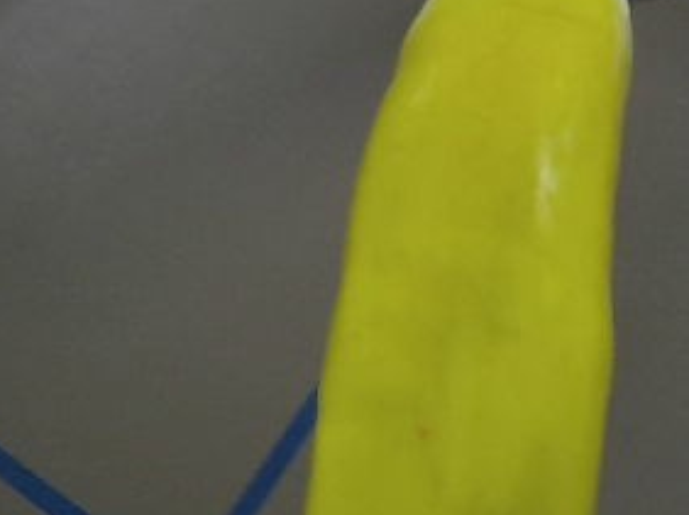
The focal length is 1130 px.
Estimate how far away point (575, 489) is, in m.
0.129
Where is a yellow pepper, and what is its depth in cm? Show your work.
Pixel: (467, 367)
Edge pixels: (331, 342), (608, 368)
Size in the image = √((608 - 331)² + (368 - 342)²) = 278 px
Physical size ≈ 3.4 cm
Distance = focal length · physical size / size in the image = 1130 · 3.4 / 278 = 13.8 cm
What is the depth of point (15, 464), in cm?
48.6
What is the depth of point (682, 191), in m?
0.504
